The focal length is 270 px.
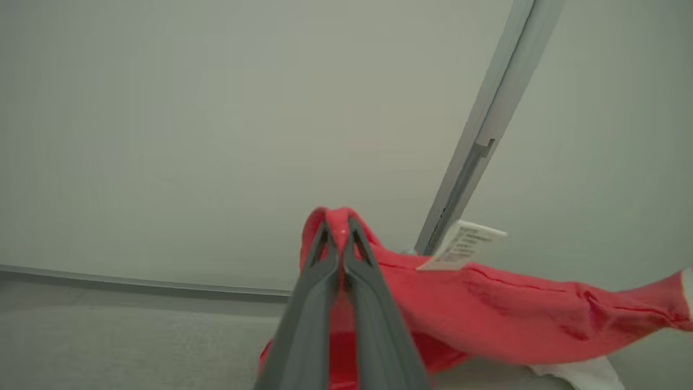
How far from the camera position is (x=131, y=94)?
31.0 cm

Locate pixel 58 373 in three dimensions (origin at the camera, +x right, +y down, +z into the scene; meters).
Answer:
(-0.201, 0.116, 0.170)

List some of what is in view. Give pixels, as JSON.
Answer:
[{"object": "garment", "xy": [503, 320]}]

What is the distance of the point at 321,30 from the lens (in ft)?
0.961

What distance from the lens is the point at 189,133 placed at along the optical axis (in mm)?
342

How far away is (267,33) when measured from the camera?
28.9cm

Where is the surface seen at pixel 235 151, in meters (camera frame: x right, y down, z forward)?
(-0.152, -0.076, 0.362)

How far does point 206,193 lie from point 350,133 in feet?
0.774

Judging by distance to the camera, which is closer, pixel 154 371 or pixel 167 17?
pixel 154 371

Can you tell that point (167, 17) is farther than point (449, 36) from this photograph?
No

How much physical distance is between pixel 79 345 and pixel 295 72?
325mm

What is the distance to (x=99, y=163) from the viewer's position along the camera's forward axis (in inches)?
14.04

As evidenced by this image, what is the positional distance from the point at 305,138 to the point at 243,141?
0.268 ft

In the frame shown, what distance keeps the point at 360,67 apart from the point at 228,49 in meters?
0.152

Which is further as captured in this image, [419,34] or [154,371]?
[419,34]

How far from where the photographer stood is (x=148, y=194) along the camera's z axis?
0.390m

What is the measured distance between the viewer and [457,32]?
30.9cm

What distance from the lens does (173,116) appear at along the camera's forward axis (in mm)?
328
